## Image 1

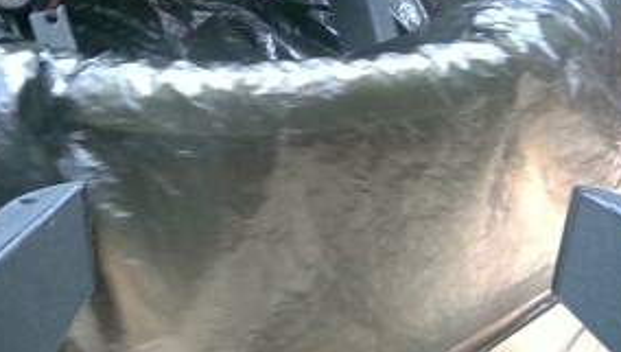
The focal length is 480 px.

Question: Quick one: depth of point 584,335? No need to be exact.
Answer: approx. 28 cm

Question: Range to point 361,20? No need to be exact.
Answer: approx. 16 cm

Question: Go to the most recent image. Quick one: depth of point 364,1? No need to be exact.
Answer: approx. 16 cm

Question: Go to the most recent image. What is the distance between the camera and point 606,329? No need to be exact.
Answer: approx. 9 cm

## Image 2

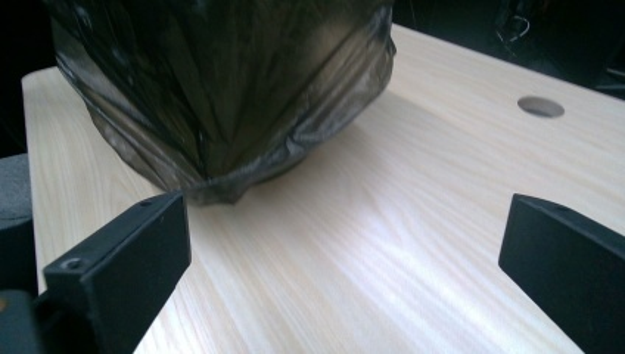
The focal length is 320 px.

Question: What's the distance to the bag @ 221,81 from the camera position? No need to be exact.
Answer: approx. 20 cm

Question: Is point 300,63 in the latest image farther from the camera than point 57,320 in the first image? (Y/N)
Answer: Y

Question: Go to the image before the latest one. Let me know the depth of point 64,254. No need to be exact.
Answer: approx. 8 cm

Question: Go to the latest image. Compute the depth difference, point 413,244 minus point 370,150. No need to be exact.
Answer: approx. -8 cm

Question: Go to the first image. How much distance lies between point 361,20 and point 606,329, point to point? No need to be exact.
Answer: approx. 12 cm

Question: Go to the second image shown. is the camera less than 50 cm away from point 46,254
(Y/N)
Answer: Y

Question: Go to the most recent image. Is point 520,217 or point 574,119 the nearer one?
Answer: point 520,217

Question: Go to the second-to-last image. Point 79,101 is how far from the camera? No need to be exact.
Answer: approx. 8 cm

